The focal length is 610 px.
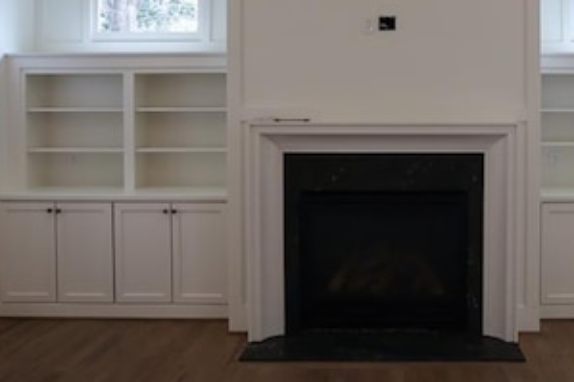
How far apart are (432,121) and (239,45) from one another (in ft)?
4.24

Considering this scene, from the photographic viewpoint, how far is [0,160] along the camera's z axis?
473 centimetres

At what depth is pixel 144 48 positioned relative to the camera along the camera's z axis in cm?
484

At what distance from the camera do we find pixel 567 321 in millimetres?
3892

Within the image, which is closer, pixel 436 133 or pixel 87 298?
pixel 436 133

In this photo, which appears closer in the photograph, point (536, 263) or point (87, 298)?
point (536, 263)

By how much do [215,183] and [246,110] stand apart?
1.04 metres

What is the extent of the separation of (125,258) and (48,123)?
1.26m

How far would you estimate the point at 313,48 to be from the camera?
12.5 feet

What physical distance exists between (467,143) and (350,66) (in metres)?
0.87

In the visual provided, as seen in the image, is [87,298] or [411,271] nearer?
[411,271]

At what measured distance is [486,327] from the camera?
3.68 meters

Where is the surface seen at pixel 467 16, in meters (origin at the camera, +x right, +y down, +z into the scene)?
(1.11, -1.08, 3.59)

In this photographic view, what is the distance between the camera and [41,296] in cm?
465

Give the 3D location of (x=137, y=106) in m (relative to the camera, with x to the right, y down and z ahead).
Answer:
(-1.02, -0.61, 4.61)

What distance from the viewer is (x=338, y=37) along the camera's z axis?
3.76 m

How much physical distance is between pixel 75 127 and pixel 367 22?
7.97ft

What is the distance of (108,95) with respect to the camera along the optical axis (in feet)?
15.8

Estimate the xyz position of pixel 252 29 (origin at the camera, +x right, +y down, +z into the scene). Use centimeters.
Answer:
(-20, -100, 386)

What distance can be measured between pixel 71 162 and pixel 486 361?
3366 mm

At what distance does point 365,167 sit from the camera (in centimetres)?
377
